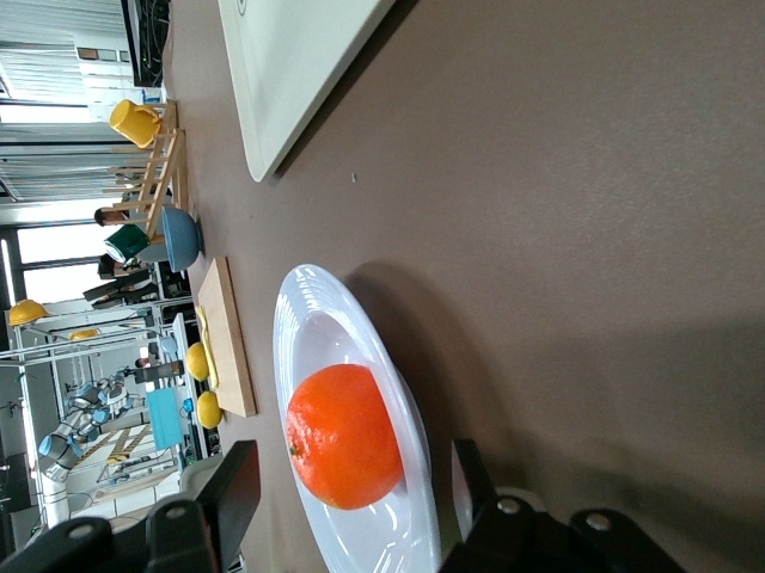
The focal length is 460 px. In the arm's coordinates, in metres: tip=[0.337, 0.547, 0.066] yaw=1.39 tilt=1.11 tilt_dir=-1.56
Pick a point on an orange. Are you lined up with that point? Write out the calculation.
Orange: at (341, 438)
Where the gripper would land, going straight down: (494, 410)
Gap right in the image ≈ -0.046 m
Gap up in the image ≈ -0.025 m
Image right, in the arm's axes = (cos(yaw), sin(yaw)) = (cos(1.39), sin(1.39)) = (0.180, 0.984)
Image up, in the arm's axes = (-sin(yaw), cos(yaw)) = (-0.984, 0.180)
Move = gap right × image right + gap up × image up = -0.046 × (0.180, 0.984) + (-0.025) × (-0.984, 0.180) = (0.016, -0.050) m
Goal = tip + move = (0.337, 0.547) + (0.016, -0.050) = (0.353, 0.497) m
Distance to move = √(0.016² + (-0.050)²) = 0.052 m
Lined up (within 0.02 m)? 0.052 ≥ 0.02, so no
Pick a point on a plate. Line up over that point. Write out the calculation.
Plate: at (323, 327)
Where the gripper would land, going straight down: (494, 410)
Gap right in the image ≈ -0.136 m
Gap up in the image ≈ -0.005 m, after correcting for the viewing angle (in raw pixels, the point is above the landing spot)
Image right, in the arm's axes = (cos(yaw), sin(yaw)) = (cos(1.39), sin(1.39)) = (0.180, 0.984)
Image up, in the arm's axes = (-sin(yaw), cos(yaw)) = (-0.984, 0.180)
Move = gap right × image right + gap up × image up = -0.136 × (0.180, 0.984) + (-0.005) × (-0.984, 0.180) = (-0.020, -0.135) m
Goal = tip + move = (0.337, 0.547) + (-0.020, -0.135) = (0.317, 0.412) m
Distance to move = √((-0.020)² + (-0.135)²) = 0.136 m
Lined up already (within 0.02 m)? 0.136 ≥ 0.02, so no
